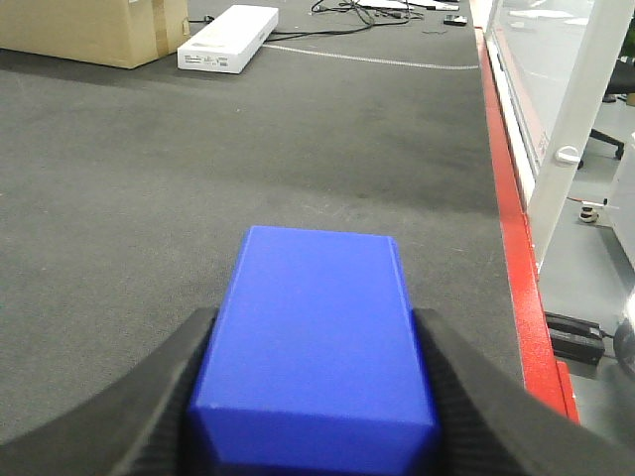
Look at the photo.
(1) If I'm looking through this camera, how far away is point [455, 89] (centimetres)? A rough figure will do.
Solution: Estimated at 109 centimetres.
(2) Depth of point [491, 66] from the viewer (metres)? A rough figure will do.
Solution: I'd say 1.28 metres.
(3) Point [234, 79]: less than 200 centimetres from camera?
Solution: Yes.
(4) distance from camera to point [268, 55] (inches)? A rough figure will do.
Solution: Depth: 50 inches.
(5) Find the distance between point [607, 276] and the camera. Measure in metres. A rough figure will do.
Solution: 1.89 metres.
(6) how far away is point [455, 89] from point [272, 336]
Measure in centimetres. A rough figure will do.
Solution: Best guess: 108 centimetres.
